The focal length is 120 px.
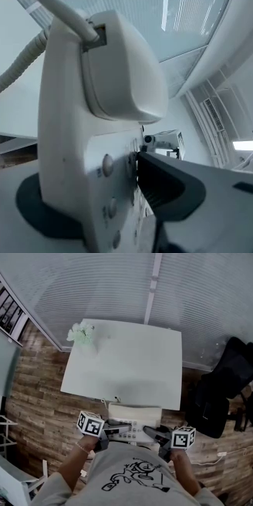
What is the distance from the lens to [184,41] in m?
1.020

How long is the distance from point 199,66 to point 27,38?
8.182ft

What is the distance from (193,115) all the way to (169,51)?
3.016m

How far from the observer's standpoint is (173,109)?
3564 millimetres

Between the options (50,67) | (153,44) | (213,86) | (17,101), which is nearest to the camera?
(50,67)

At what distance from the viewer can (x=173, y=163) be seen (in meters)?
0.081

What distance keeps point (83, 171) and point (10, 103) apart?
13.27 inches

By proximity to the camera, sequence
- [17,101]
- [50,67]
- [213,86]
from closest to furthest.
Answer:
[50,67] → [17,101] → [213,86]

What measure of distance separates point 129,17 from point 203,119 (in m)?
3.565

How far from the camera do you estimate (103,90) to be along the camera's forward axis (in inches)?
1.88

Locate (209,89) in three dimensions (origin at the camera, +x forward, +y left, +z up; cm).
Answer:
(304.0, -252.2, 99.6)

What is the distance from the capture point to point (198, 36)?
3.302 feet

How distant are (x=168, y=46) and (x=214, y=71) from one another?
94.22 inches

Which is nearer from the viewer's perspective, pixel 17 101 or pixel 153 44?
pixel 17 101

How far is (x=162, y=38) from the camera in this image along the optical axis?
89.6 cm

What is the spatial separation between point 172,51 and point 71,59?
149.5 centimetres

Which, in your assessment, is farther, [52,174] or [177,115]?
[177,115]

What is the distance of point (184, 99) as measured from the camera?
11.763 ft

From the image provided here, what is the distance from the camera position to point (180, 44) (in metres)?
1.072

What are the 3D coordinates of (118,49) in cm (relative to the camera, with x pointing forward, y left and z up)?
(4.5, 0.3, 3.5)

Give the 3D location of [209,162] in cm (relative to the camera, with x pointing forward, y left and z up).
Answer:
(357.6, -273.8, -128.9)

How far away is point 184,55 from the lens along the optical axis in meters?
1.294

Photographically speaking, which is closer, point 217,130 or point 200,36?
point 200,36
